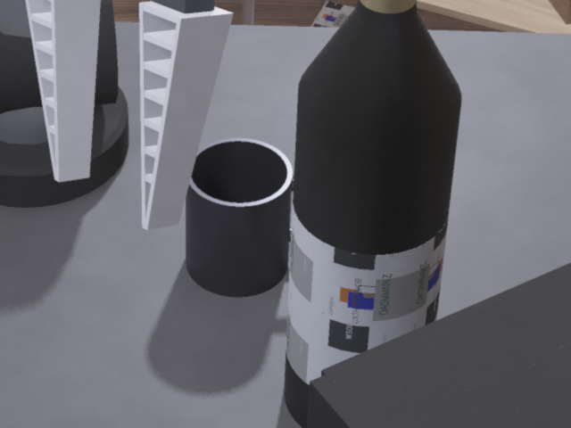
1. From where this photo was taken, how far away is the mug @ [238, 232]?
about 1.24 metres
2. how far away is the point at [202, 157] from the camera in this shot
about 1.27 metres
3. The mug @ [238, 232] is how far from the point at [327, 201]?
about 0.18 metres
